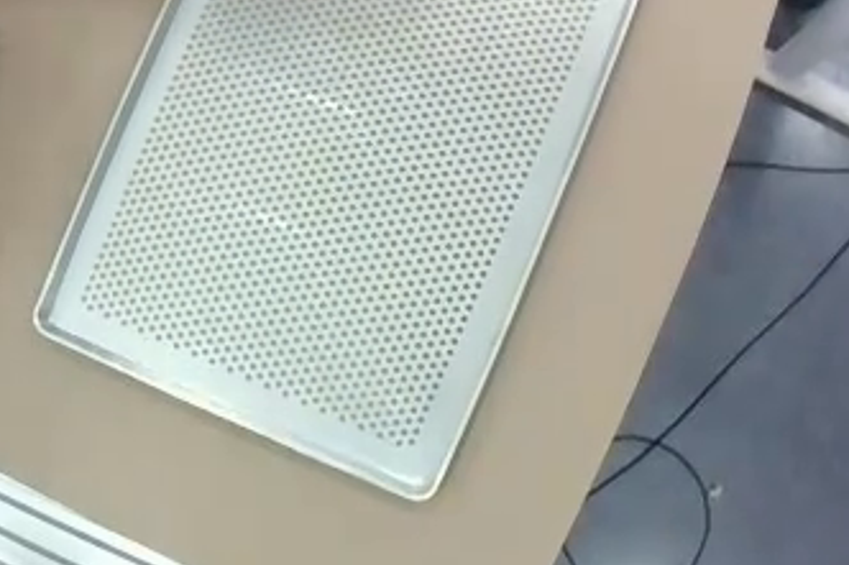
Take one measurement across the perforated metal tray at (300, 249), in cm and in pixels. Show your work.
True span ≈ 30.9 cm
Edges: (139, 66), (544, 237)
Apparent span = √((544 − 139)² + (237 − 66)²) = 440 px
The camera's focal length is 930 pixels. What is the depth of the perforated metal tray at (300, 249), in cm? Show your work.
Depth = focal length × true span ÷ apparent span = 930 × 30.9 ÷ 440 = 65.3 cm
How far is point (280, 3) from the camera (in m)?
0.623
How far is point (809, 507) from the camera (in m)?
1.396
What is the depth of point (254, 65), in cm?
62.6
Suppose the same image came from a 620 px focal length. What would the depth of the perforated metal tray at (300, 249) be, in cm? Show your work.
Depth = focal length × true span ÷ apparent span = 620 × 30.9 ÷ 440 = 43.5 cm
